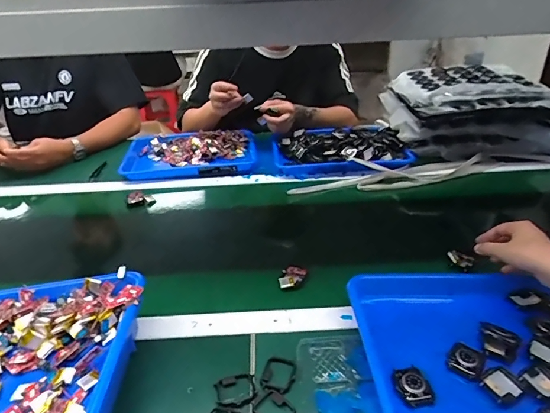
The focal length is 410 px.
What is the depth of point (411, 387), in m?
0.429
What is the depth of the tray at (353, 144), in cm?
90.2
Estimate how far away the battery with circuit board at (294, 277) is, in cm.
61.7
